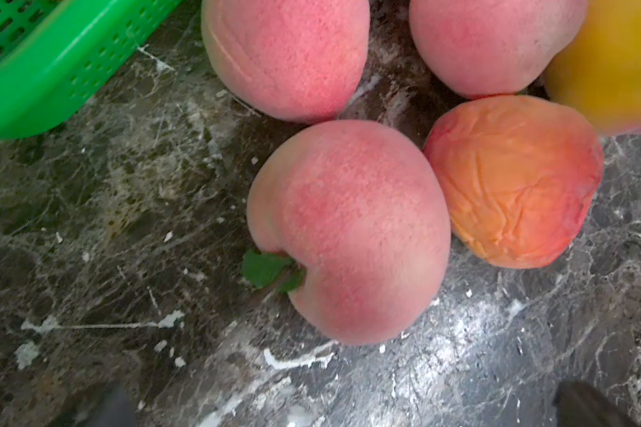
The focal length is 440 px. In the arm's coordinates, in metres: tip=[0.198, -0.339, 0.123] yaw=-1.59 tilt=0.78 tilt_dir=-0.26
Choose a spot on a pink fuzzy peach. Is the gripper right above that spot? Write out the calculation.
Pink fuzzy peach: pixel (347, 204)
Going straight down, the gripper lands at: (284, 340)
Error right in the picture ≈ 0.012 m
Error up in the picture ≈ 0.047 m
Picture right, in the arm's axes = (cos(yaw), sin(yaw)) = (cos(-1.59), sin(-1.59)) = (-0.019, -1.000)
Picture up, in the arm's axes = (-sin(yaw), cos(yaw)) = (1.000, -0.019)
Move = error right × picture right + error up × picture up = 0.012 × (-0.019, -1.000) + 0.047 × (1.000, -0.019) = (0.047, -0.013) m
New position = tip + move = (0.198, -0.339) + (0.047, -0.013) = (0.245, -0.352) m
Distance to move = √(0.047² + (-0.013)²) = 0.049 m
Lined up (within 0.02 m)? 0.049 ≥ 0.02, so no
